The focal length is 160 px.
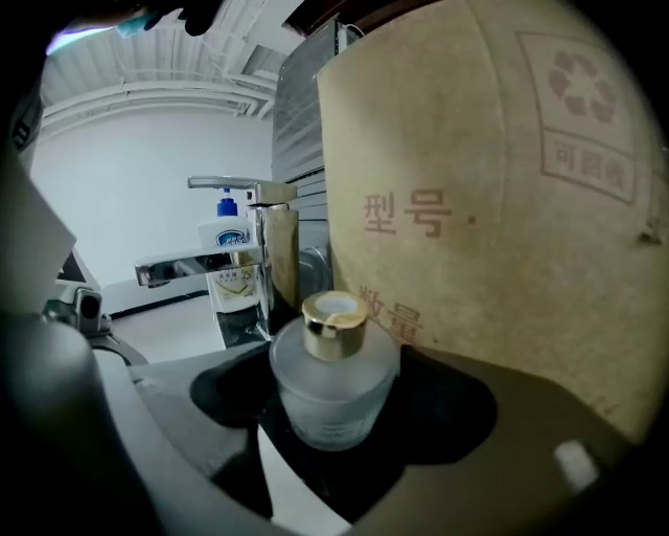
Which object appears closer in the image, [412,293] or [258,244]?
[412,293]

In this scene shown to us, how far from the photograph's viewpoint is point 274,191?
138 mm

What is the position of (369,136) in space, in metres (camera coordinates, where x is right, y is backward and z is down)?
(0.021, -0.082, -0.082)

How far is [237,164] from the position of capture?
64.9 centimetres

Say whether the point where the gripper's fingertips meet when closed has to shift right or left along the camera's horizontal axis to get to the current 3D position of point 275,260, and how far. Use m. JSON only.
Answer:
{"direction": "left", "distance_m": 0.055}

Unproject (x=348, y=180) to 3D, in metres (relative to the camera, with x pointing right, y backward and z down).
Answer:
(0.009, -0.109, -0.064)

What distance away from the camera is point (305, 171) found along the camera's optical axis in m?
0.555

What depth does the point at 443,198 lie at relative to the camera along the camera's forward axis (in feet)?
0.212

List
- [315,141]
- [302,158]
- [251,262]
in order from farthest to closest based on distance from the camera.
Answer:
[302,158] → [315,141] → [251,262]

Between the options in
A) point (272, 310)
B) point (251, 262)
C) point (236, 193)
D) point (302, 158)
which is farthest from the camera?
point (236, 193)

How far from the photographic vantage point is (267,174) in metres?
0.742

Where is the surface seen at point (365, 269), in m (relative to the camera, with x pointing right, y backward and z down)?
(0.023, -0.124, 0.002)

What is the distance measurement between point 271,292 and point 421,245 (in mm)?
145

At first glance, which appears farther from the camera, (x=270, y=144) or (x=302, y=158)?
(x=270, y=144)

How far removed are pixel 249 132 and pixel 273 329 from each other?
97.7 centimetres

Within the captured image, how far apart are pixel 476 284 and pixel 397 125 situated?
94 mm

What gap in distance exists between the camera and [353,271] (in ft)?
0.445

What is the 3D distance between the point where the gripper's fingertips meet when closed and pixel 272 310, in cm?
8.5

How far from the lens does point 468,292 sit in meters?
0.068

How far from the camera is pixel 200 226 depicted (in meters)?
0.177

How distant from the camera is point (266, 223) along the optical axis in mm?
141

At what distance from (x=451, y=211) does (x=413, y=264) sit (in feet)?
0.121

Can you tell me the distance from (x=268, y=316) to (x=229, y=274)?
4.08 inches

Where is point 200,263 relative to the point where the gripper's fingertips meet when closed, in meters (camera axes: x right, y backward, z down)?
(-0.106, -0.001, -0.056)

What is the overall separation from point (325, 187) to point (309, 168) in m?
0.127

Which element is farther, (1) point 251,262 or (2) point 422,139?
(1) point 251,262

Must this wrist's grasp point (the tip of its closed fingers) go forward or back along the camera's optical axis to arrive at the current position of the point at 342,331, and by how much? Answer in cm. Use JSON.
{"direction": "back", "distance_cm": 5.0}
